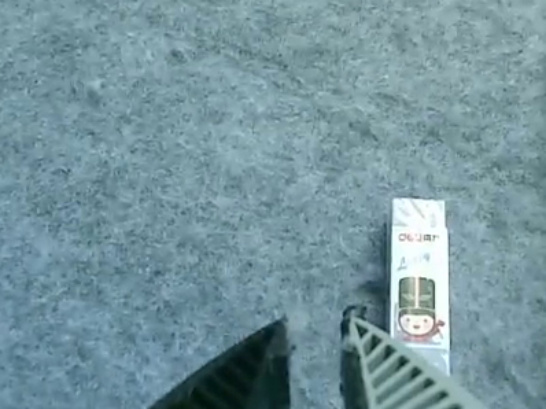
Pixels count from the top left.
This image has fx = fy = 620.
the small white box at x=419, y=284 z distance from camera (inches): 6.5
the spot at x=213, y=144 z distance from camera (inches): 8.0
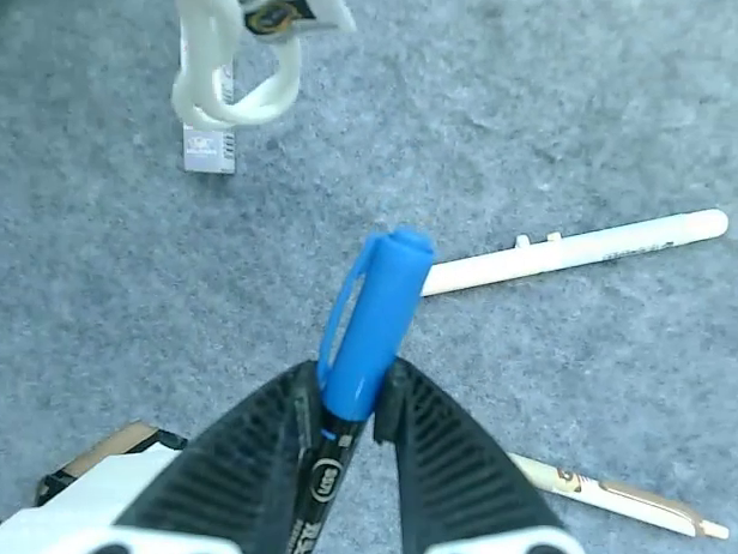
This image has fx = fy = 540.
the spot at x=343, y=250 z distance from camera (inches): 9.1
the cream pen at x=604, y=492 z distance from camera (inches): 8.9
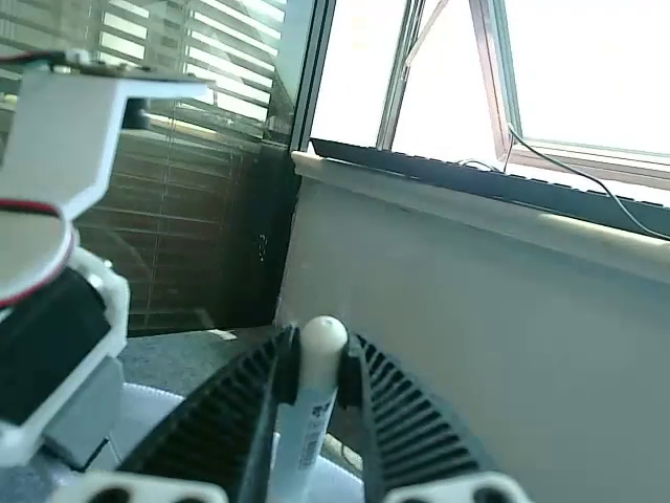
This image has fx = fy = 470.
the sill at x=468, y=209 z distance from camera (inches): 17.9
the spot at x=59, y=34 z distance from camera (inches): 22.2
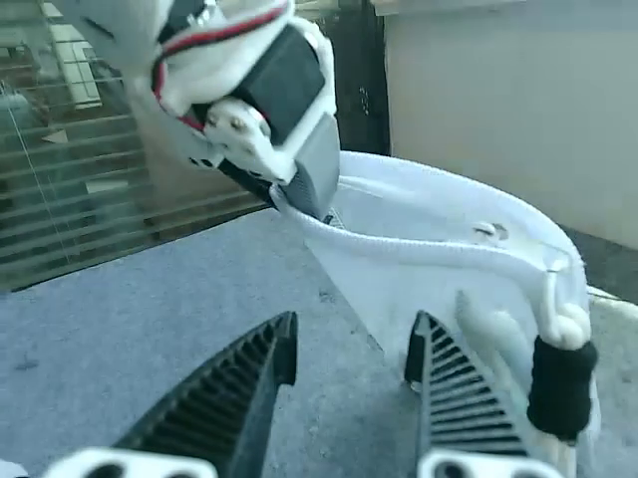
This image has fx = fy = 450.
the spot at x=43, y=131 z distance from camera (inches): 25.0
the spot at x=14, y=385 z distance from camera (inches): 14.7
